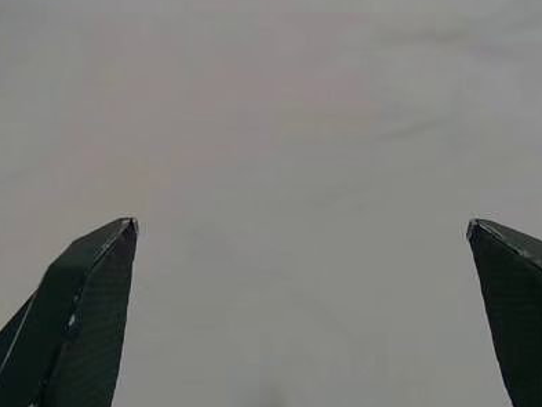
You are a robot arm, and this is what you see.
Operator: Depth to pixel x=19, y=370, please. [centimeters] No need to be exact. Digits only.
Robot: 7
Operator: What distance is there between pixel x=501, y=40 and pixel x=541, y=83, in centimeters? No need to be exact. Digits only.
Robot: 5
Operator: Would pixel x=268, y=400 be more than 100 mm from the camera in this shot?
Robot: Yep.
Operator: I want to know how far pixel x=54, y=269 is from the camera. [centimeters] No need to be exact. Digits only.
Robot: 8
